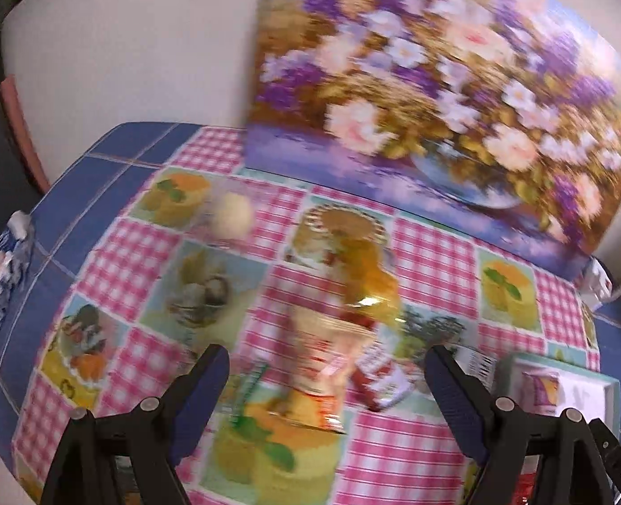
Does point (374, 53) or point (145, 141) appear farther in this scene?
point (145, 141)

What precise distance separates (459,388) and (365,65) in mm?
335

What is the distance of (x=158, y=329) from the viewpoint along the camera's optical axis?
245mm

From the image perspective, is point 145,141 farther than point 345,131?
Yes

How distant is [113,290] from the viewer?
10.46 inches

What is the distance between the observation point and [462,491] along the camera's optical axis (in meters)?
0.157

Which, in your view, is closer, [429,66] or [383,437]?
[383,437]

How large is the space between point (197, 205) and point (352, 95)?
24.6 centimetres

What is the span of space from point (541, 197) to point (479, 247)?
0.124 meters

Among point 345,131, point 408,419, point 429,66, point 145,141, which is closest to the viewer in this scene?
point 408,419

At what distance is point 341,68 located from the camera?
28.0cm

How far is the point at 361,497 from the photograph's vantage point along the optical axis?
0.163 meters

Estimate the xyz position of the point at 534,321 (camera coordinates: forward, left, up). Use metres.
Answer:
(0.273, -0.304, -0.088)

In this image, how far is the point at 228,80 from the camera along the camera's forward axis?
1.356ft

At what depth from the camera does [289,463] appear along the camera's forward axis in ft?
0.597

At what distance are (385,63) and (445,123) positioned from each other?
103 mm

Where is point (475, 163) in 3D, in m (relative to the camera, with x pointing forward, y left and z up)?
(0.294, -0.208, 0.119)

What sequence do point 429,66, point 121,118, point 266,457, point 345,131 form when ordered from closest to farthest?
point 266,457, point 429,66, point 345,131, point 121,118

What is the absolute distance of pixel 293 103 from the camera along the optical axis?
32.4cm

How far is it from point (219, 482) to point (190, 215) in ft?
1.016

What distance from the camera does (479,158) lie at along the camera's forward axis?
0.288 metres

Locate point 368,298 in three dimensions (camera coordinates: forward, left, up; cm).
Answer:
(22.8, -4.9, -3.9)

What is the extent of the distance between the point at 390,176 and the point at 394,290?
0.177 meters
